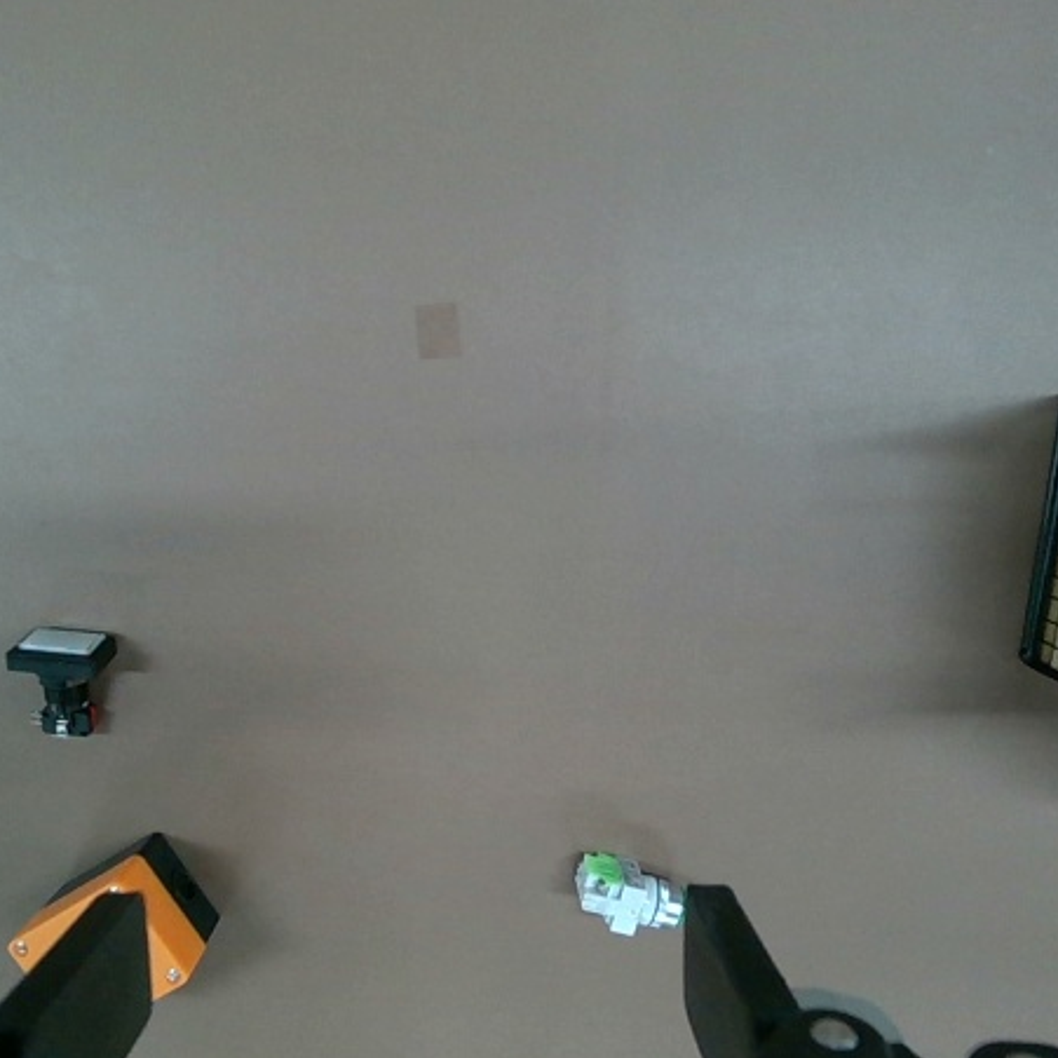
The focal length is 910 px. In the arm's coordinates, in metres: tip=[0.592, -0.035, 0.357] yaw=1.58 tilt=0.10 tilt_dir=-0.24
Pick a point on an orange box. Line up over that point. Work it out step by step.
Orange box: at (170, 937)
Spot straight below the gripper: (475, 559)
Error right in the picture ≈ -0.176 m
Error up in the picture ≈ -0.202 m
Picture right, in the arm's axes = (cos(yaw), sin(yaw)) = (cos(1.58), sin(1.58)) = (-0.009, 1.000)
Picture up, in the arm's axes = (-sin(yaw), cos(yaw)) = (-1.000, -0.009)
Move = error right * picture right + error up * picture up = -0.176 * (-0.009, 1.000) + (-0.202) * (-1.000, -0.009) = (0.204, -0.174) m
Goal = tip + move = (0.592, -0.035) + (0.204, -0.174) = (0.796, -0.209) m
Distance to move = sqrt(0.204^2 + (-0.174)^2) = 0.268 m
Lined up already (within 0.02 m)? 0.268 >= 0.02, so no
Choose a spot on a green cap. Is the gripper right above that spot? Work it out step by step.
Green cap: at (606, 869)
Spot straight below the gripper: (475, 559)
Error right in the picture ≈ 0.073 m
Error up in the picture ≈ -0.185 m
Picture right, in the arm's axes = (cos(yaw), sin(yaw)) = (cos(1.58), sin(1.58)) = (-0.009, 1.000)
Picture up, in the arm's axes = (-sin(yaw), cos(yaw)) = (-1.000, -0.009)
Move = error right * picture right + error up * picture up = 0.073 * (-0.009, 1.000) + (-0.185) * (-1.000, -0.009) = (0.184, 0.075) m
Goal = tip + move = (0.592, -0.035) + (0.184, 0.075) = (0.776, 0.040) m
Distance to move = sqrt(0.184^2 + 0.075^2) = 0.199 m
Lined up (within 0.02 m)? 0.199 >= 0.02, so no
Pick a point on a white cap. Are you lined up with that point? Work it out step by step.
White cap: at (66, 676)
Spot straight below the gripper: (475, 559)
Error right in the picture ≈ -0.230 m
Error up in the picture ≈ -0.056 m
Picture right, in the arm's axes = (cos(yaw), sin(yaw)) = (cos(1.58), sin(1.58)) = (-0.009, 1.000)
Picture up, in the arm's axes = (-sin(yaw), cos(yaw)) = (-1.000, -0.009)
Move = error right * picture right + error up * picture up = -0.230 * (-0.009, 1.000) + (-0.056) * (-1.000, -0.009) = (0.058, -0.229) m
Goal = tip + move = (0.592, -0.035) + (0.058, -0.229) = (0.650, -0.264) m
Distance to move = sqrt(0.058^2 + (-0.229)^2) = 0.236 m
Lined up (within 0.02 m)? 0.236 >= 0.02, so no
